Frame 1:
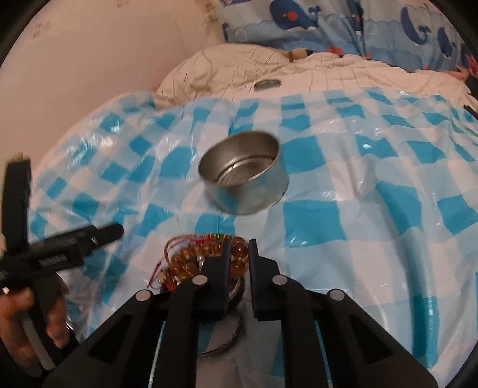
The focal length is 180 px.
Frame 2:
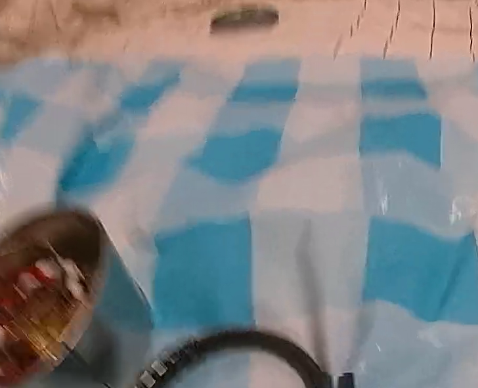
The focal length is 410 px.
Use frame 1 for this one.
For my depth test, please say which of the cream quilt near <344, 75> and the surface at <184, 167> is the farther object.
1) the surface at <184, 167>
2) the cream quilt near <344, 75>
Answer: 2) the cream quilt near <344, 75>
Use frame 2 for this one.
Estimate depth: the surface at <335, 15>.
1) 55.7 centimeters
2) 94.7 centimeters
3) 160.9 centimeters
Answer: 1) 55.7 centimeters
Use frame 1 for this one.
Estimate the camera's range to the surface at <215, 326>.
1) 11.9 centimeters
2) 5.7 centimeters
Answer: 1) 11.9 centimeters
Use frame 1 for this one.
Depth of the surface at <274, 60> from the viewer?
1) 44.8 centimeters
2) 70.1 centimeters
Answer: 2) 70.1 centimeters
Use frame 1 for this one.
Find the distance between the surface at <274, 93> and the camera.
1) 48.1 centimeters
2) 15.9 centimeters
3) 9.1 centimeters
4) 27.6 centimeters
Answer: 1) 48.1 centimeters
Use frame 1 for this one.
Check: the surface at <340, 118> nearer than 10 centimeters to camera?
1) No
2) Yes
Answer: 1) No
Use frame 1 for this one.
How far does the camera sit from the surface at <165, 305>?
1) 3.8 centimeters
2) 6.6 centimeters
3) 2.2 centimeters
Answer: 2) 6.6 centimeters
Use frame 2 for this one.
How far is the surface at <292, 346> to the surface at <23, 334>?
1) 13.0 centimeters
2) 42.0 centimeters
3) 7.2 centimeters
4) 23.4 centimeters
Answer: 1) 13.0 centimeters
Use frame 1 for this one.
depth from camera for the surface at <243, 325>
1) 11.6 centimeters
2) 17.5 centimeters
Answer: 1) 11.6 centimeters
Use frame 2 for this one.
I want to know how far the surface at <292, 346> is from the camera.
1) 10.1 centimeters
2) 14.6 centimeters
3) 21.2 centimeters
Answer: 2) 14.6 centimeters
